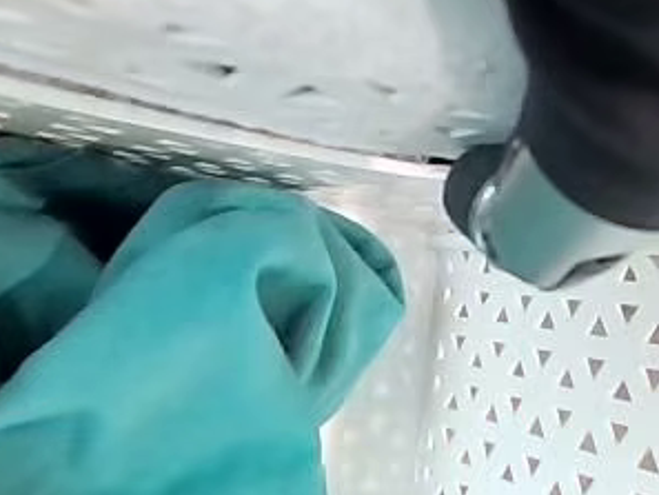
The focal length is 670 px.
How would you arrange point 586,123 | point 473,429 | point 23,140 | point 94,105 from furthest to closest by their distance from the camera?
point 473,429 > point 23,140 > point 94,105 > point 586,123

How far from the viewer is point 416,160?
124 millimetres

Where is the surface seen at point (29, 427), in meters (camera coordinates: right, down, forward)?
(-0.052, 0.031, 0.135)

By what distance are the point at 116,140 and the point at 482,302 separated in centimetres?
12.9

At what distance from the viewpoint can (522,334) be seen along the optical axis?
20.0cm

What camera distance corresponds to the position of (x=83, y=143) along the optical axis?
0.491 ft

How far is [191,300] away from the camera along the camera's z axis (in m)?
0.134

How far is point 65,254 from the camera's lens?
15.1 centimetres

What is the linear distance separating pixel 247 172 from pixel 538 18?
108mm

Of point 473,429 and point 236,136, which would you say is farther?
point 473,429

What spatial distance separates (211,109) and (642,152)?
6.8 centimetres

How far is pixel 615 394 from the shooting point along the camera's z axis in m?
0.168

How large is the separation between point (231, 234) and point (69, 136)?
38mm

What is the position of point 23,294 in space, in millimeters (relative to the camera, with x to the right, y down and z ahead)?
(-61, 9, 151)

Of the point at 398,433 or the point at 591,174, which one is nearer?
the point at 591,174

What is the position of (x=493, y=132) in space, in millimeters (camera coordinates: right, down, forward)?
(23, -16, 92)

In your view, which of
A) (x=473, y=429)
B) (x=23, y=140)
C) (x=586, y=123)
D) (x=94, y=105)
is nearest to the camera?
(x=586, y=123)

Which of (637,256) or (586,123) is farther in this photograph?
(637,256)

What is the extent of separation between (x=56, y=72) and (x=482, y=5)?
2.34 inches

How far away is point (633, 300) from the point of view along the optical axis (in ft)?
0.530

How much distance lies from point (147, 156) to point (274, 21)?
0.287ft

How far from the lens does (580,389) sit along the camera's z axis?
0.178 m

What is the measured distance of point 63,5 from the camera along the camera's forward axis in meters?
0.072
